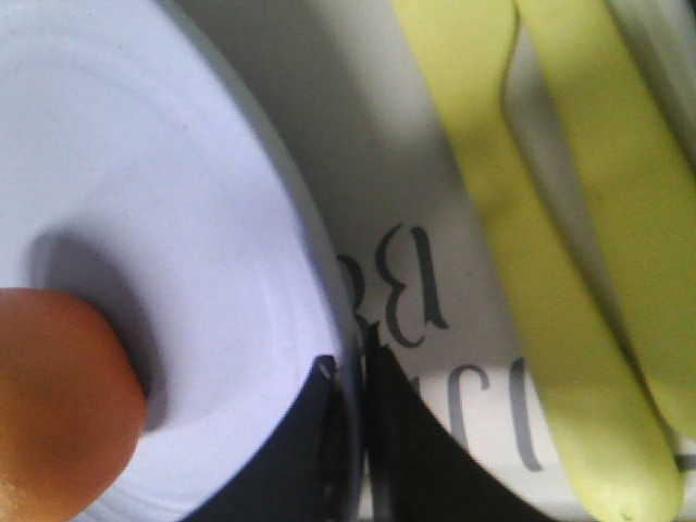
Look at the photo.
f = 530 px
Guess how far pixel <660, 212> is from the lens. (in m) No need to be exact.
0.09 m or so.
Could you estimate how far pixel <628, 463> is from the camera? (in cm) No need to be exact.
About 11 cm.
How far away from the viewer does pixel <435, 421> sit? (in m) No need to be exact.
The depth is 0.08 m.
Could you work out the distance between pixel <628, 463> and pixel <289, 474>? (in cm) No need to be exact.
Close to 8 cm.
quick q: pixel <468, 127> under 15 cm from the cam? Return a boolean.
true
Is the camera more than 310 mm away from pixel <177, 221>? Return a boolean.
false
